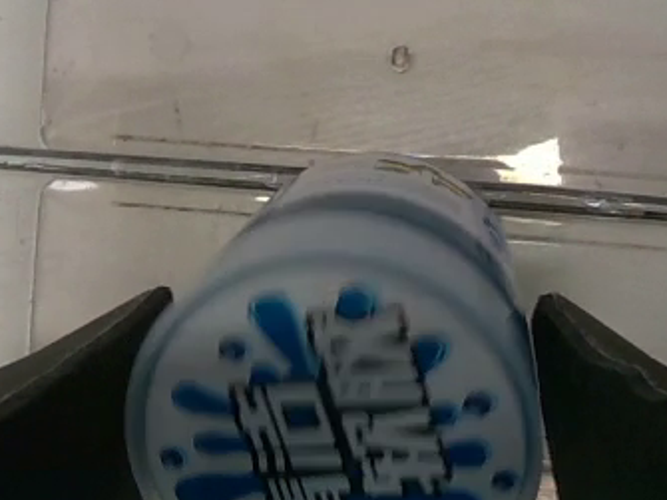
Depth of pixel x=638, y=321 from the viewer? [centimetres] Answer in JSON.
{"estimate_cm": 22.4}
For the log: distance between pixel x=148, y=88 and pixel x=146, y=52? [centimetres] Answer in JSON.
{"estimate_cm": 1.1}
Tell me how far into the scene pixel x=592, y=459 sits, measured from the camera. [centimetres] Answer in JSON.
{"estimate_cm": 11.2}
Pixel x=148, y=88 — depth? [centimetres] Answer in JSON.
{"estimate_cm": 24.4}
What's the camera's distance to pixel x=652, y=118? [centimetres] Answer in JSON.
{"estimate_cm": 22.2}
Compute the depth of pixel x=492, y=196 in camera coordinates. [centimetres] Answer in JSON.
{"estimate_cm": 22.0}
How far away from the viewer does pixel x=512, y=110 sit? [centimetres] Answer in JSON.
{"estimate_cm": 22.8}
